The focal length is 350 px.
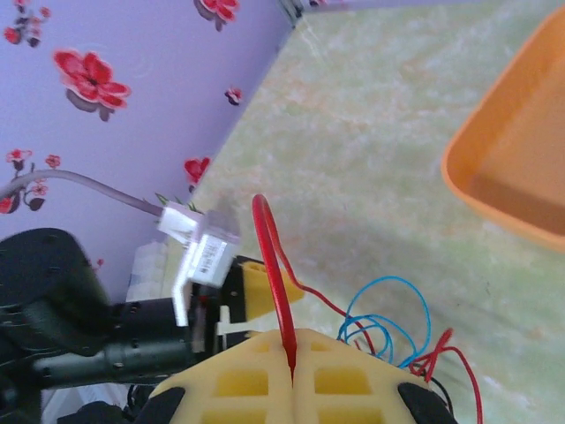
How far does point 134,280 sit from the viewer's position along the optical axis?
24.53 inches

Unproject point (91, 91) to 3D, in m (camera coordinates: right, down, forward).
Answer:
(-0.312, -0.195, 0.548)

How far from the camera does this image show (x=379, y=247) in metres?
0.411

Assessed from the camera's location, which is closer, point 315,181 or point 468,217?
point 468,217

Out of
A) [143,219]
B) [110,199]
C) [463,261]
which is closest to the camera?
[463,261]

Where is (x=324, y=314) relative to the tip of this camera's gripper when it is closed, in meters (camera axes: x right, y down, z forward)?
(0.046, 0.087, 0.322)

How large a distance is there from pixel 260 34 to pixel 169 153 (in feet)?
1.043

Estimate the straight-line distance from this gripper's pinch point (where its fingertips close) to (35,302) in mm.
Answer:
157

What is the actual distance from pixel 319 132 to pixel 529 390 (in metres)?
0.402

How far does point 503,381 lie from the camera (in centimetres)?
29.9

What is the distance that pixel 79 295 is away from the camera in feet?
0.651

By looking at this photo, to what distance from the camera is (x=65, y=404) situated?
618mm

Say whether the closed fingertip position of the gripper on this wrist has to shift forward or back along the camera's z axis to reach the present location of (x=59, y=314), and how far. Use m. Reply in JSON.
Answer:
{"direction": "forward", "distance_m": 0.097}

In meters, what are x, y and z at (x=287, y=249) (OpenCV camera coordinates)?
(0.003, 0.052, 0.483)

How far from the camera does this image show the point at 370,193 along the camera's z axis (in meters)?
0.447

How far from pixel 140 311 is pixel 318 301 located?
9.35 inches

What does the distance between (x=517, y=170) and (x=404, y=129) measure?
14.7 centimetres

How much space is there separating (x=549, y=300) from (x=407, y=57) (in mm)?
368

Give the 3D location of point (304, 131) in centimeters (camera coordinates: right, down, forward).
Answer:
(3.1, -13.2, 55.8)

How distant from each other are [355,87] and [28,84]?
483 millimetres

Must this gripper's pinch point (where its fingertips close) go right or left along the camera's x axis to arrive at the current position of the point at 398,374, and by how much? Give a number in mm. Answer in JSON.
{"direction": "right", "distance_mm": 20}

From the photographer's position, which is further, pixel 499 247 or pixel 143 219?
pixel 143 219

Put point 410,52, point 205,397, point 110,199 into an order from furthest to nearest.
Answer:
point 110,199, point 410,52, point 205,397

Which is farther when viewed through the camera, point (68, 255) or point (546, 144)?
point (546, 144)

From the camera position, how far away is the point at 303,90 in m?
0.599

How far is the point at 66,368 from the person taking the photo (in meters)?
0.227

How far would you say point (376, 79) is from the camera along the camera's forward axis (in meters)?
0.517
